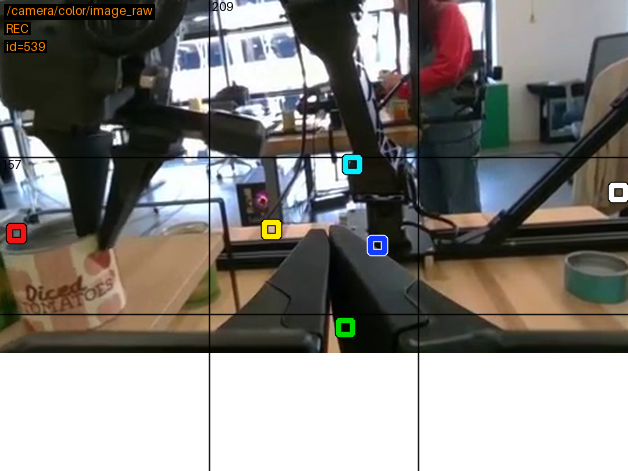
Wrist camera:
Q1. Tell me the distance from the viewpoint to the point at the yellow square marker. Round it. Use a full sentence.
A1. From the lens, the point at the yellow square marker is about 80 cm away.

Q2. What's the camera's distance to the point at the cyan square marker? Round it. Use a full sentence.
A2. The point at the cyan square marker lies at roughly 59 cm from the camera.

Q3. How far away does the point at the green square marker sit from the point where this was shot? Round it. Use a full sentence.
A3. In camera coordinates, the point at the green square marker has a depth of 9 cm.

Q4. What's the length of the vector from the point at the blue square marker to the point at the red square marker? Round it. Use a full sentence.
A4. Going straight from the point at the blue square marker to the point at the red square marker covers 49 cm.

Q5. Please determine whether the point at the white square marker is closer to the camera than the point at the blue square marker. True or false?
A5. false

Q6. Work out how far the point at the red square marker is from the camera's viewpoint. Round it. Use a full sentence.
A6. The depth of the point at the red square marker is 28 cm.

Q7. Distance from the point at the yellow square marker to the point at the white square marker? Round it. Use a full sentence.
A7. The distance separating the point at the white square marker and the point at the yellow square marker is roughly 190 cm.

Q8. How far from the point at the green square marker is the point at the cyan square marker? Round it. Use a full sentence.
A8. The 3D distance between the point at the cyan square marker and the point at the green square marker comes to 51 cm.

